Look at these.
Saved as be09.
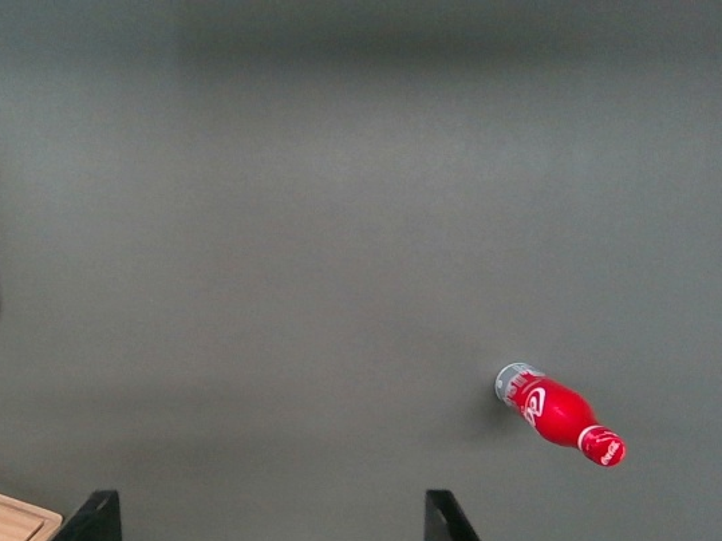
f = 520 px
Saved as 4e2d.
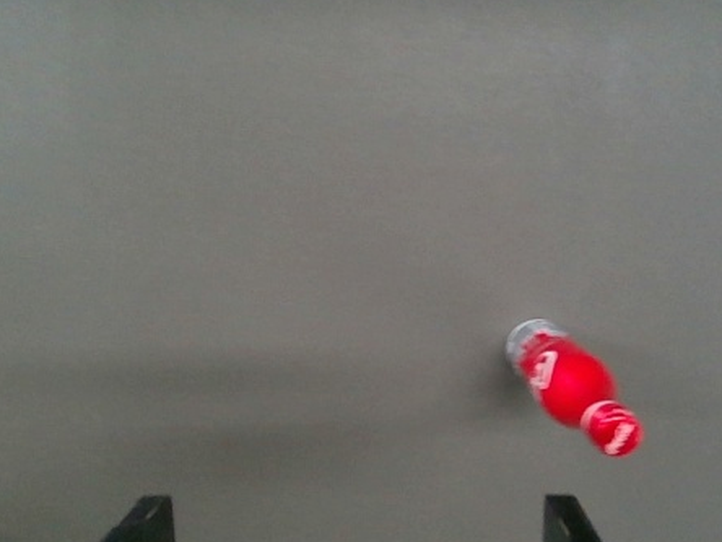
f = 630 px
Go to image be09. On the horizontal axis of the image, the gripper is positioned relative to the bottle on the left.
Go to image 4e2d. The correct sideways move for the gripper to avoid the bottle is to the left.
